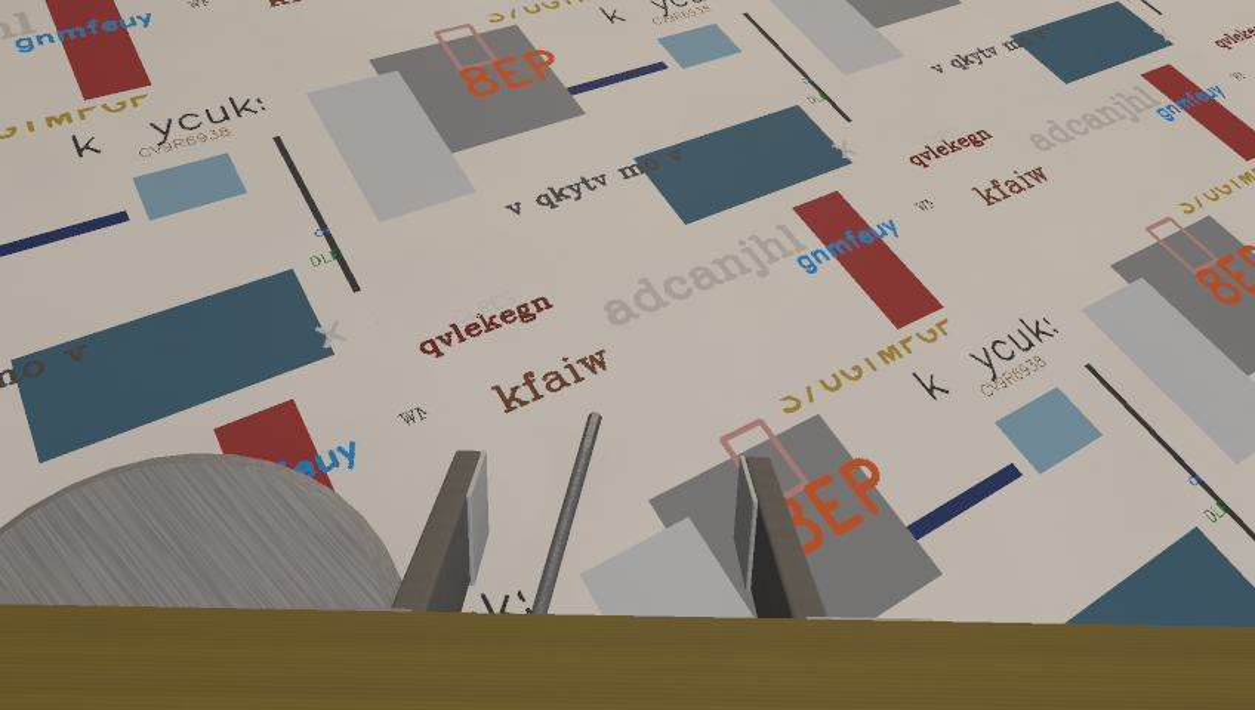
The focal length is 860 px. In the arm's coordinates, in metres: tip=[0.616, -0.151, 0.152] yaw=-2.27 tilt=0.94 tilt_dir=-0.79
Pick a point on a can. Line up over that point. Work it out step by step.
Can: pixel (196, 540)
Spot straight below the gripper: (576, 619)
Offset right in the picture ≈ -0.072 m
Offset up in the picture ≈ 0.001 m
Picture right, in the arm's axes = (cos(yaw), sin(yaw)) = (cos(-2.27), sin(-2.27)) = (-0.644, -0.765)
Picture up, in the arm's axes = (-sin(yaw), cos(yaw)) = (0.765, -0.644)
Move = offset right × picture right + offset up × picture up = -0.072 × (-0.644, -0.765) + 0.001 × (0.765, -0.644) = (0.047, 0.054) m
Goal = tip + move = (0.616, -0.151) + (0.047, 0.054) = (0.663, -0.097) m
Distance to move = √(0.047² + 0.054²) = 0.072 m
Already lined up (within 0.02 m)? 0.072 ≥ 0.02, so no
